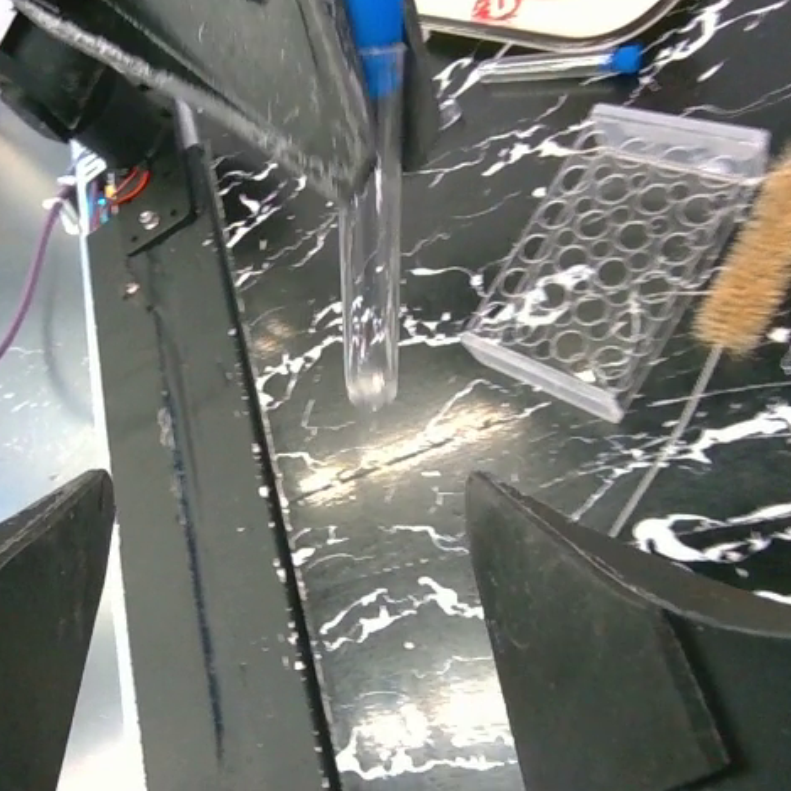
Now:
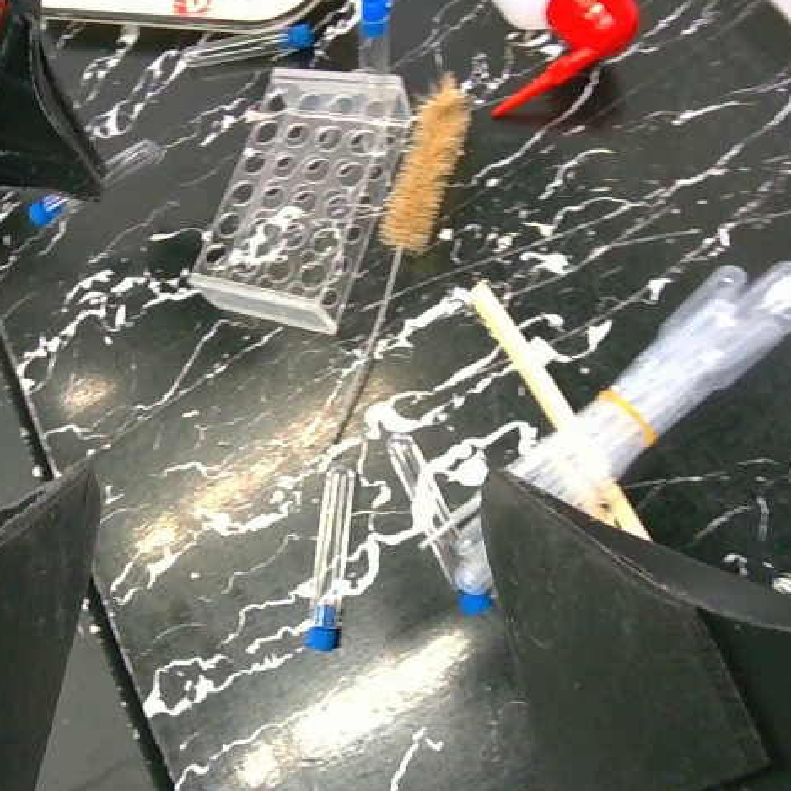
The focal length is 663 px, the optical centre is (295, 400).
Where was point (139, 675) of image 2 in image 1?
[336, 726]
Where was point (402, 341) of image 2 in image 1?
[696, 453]
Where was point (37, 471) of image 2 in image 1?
[264, 491]
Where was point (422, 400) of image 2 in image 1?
[710, 529]
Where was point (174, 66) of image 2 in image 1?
[465, 78]
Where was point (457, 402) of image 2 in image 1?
[758, 543]
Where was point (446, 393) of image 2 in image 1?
[743, 529]
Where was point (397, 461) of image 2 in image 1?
hidden
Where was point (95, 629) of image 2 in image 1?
[299, 666]
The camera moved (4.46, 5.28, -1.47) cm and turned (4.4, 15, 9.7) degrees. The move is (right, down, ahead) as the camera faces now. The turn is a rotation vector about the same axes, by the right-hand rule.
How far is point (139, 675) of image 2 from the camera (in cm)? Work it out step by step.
In image 1: (336, 726)
Lens distortion: small
Corrected for the turn = (336, 726) rotated by (-4.4, -15, -9.7) degrees = (222, 797)
Disparity in y = 797 - 675 = 122 px
Pixels from centre = 797 - 400 = 397 px
Depth = (focal length * move down - pixels from centre * move ahead) / disparity = (663 * 5.28 - 397 * (-1.47)) / 122 = (3500.64 - (-583.59)) / 122 = 4084.23 / 122 = 33.5 cm
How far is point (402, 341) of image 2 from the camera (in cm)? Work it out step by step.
In image 1: (696, 453)
Lens distortion: small
Corrected for the turn = (696, 453) rotated by (-4.4, -15, -9.7) degrees = (496, 448)
Disparity in y = 448 - 341 = 107 px
Pixels from centre = 448 - 400 = 48 px
Depth = (focal length * move down - pixels from centre * move ahead) / disparity = (663 * 5.28 - 48 * (-1.47)) / 107 = (3500.64 - (-70.56)) / 107 = 3571.2 / 107 = 33.4 cm
